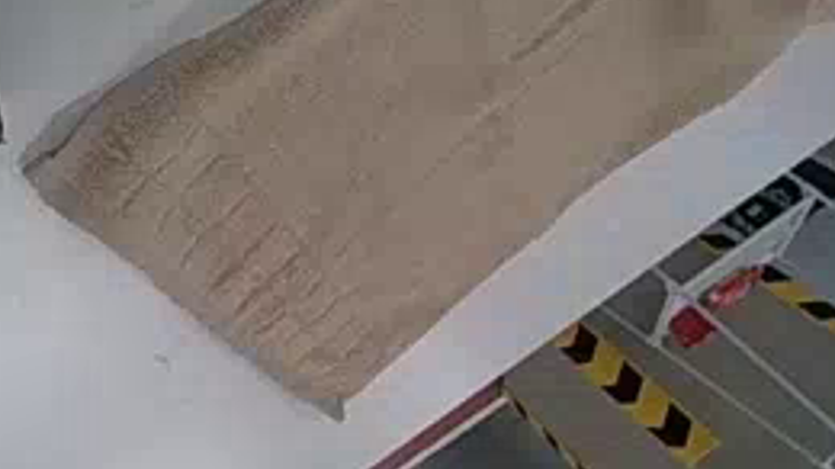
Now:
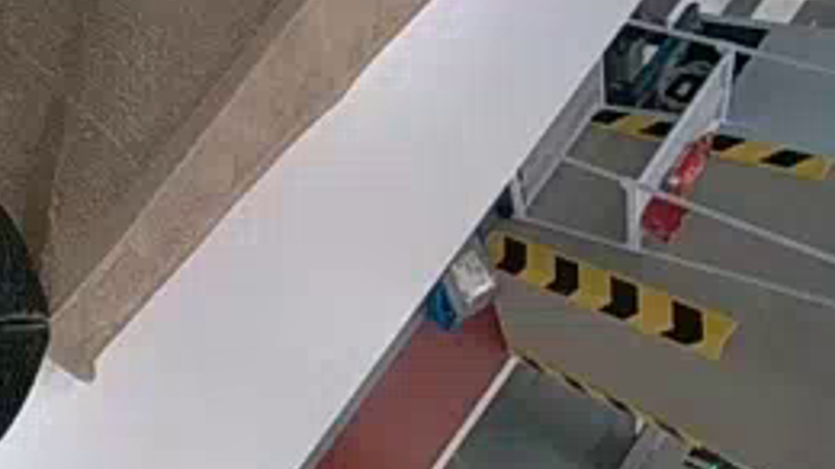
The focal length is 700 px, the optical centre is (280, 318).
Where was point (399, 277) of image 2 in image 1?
[487, 363]
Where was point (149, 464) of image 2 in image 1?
[262, 458]
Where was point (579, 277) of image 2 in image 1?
[595, 351]
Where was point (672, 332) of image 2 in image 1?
[660, 430]
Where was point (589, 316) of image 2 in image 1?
[591, 389]
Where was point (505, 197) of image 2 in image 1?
hidden
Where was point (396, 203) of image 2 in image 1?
[511, 311]
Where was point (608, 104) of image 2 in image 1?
hidden
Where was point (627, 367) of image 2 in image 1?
[605, 445]
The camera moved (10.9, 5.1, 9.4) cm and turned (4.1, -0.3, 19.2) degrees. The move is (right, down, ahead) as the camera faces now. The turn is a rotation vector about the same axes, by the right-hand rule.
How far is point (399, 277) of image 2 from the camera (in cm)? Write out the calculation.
Same point in image 1: (487, 363)
Lens distortion: small
Without the rotation = (487, 363) rotated by (-4.1, 0.3, -19.2) degrees = (503, 341)
Parallax in x = 503 − 399 = 104 px
Pixels from centre = 503 − 280 = 223 px
Depth = (focal length × move right − pixels from centre × move ahead) ÷ parallax = (700 × 10.9 − 223 × 9.4) ÷ 104 = (7630 − 2096.2) ÷ 104 = 5533.8 ÷ 104 = 53.2 cm
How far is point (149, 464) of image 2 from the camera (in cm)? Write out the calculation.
Same point in image 1: (262, 458)
Lens distortion: small
Without the rotation = (262, 458) rotated by (-4.1, 0.3, -19.2) degrees = (322, 507)
Parallax in x = 322 − 149 = 173 px
Pixels from centre = 322 − 280 = 42 px
Depth = (focal length × move right − pixels from centre × move ahead) ÷ parallax = (700 × 10.9 − 42 × 9.4) ÷ 173 = (7630 − 394.8) ÷ 173 = 7235.2 ÷ 173 = 41.8 cm
